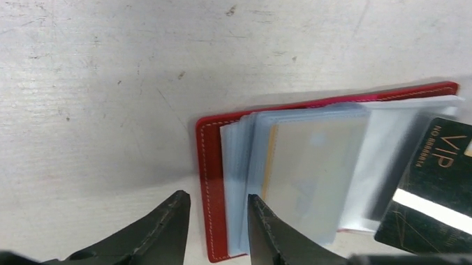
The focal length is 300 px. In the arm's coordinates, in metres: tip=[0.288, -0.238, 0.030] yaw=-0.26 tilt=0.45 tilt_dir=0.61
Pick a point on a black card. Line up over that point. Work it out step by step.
Black card: at (445, 209)
Going straight down, the gripper lands at: (207, 178)
Error right in the image ≈ 0.133 m
Error up in the image ≈ -0.022 m
Image right, in the arm's axes = (cos(yaw), sin(yaw)) = (cos(-0.26), sin(-0.26)) = (0.966, -0.257)
Image up, in the arm's axes = (-sin(yaw), cos(yaw)) = (0.257, 0.966)
Move = error right · image right + error up · image up = 0.133 · (0.966, -0.257) + (-0.022) · (0.257, 0.966) = (0.123, -0.055) m
New position = tip + move = (0.288, -0.238) + (0.123, -0.055) = (0.411, -0.293) m
Length of the move = √(0.123² + (-0.055)²) = 0.135 m
Lined up to begin with (within 0.02 m)? 0.135 ≥ 0.02, so no
